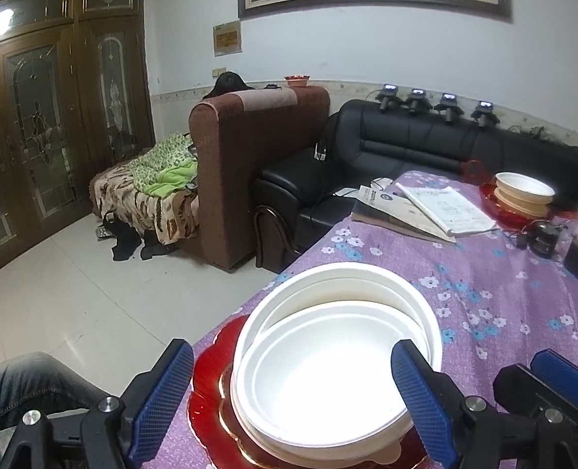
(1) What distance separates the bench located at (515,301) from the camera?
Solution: About 0.33 meters
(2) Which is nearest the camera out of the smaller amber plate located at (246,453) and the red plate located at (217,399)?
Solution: The smaller amber plate
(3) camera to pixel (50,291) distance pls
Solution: About 1.49 meters
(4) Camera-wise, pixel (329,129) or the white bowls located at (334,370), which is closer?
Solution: The white bowls located at (334,370)
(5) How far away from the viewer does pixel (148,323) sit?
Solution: About 1.31 meters
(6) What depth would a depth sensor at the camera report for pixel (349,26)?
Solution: About 1.57 meters
